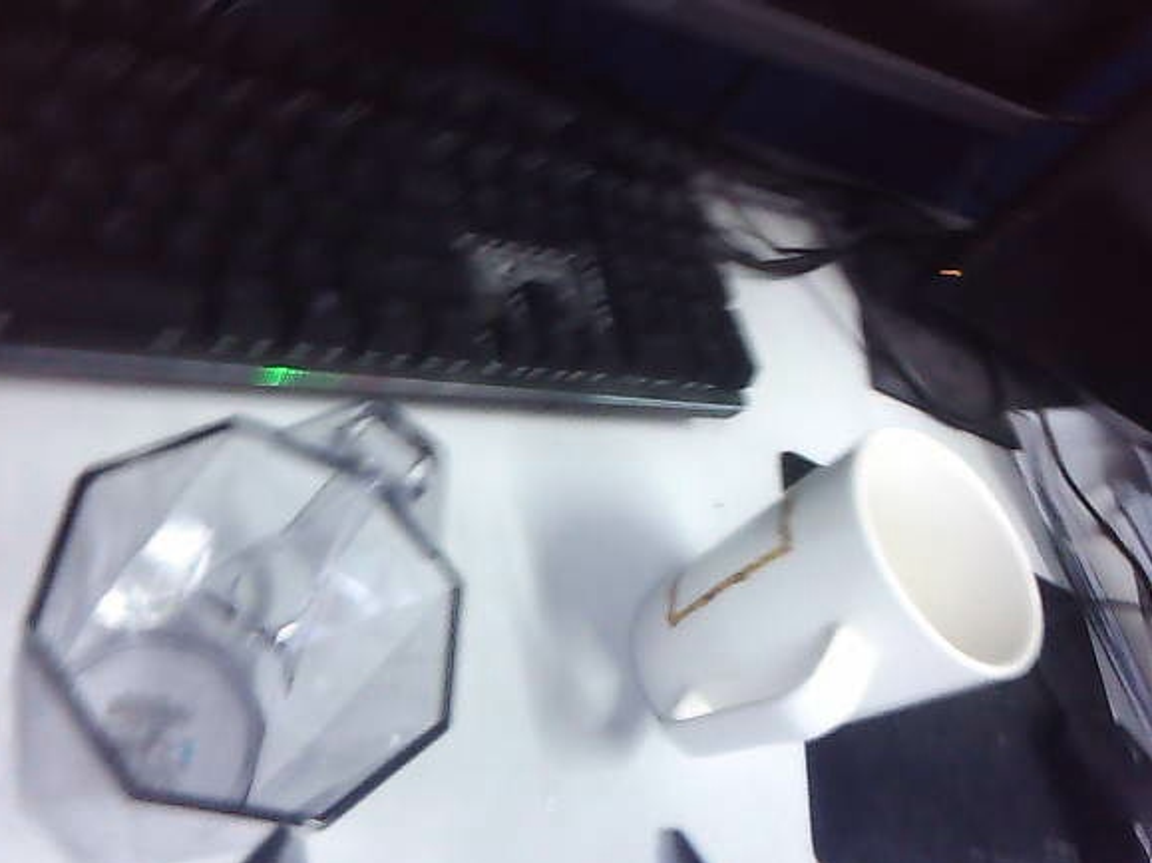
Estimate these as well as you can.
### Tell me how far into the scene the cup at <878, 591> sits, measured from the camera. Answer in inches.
10.1 inches

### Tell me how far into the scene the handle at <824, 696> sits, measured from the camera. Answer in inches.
9.9 inches

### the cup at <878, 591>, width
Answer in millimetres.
76 millimetres

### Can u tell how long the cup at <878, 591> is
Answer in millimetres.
140 millimetres

